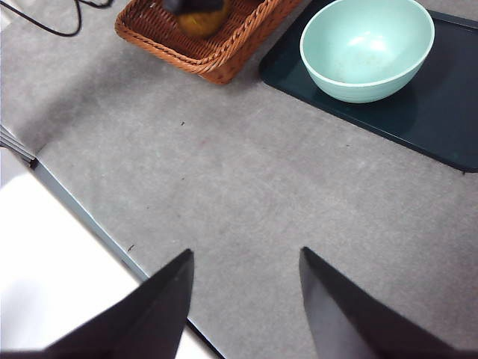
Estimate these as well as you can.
Question: I need to point straight at the teal bowl at (365,45). How much left/right, how much up/down?
A: left 0.134 metres, up 0.073 metres
B: left 0.134 metres, down 0.073 metres
C: right 0.134 metres, up 0.073 metres
D: right 0.134 metres, down 0.073 metres
Answer: C

Question: I need to point straight at the yellowish fruit at (197,22). How much left/right, how much up/down?
A: left 0.059 metres, down 0.101 metres
B: right 0.059 metres, down 0.101 metres
C: left 0.059 metres, up 0.101 metres
D: right 0.059 metres, up 0.101 metres
Answer: C

Question: I need to point straight at the black plate at (440,111). How much left/right, how much up/down?
A: left 0.187 metres, up 0.014 metres
B: right 0.187 metres, up 0.014 metres
Answer: B

Question: Along the approach direction, how far must the gripper still advance to reach the yellowish fruit at (197,22)?
A: 0.358 metres
B: 0.193 metres
Answer: A

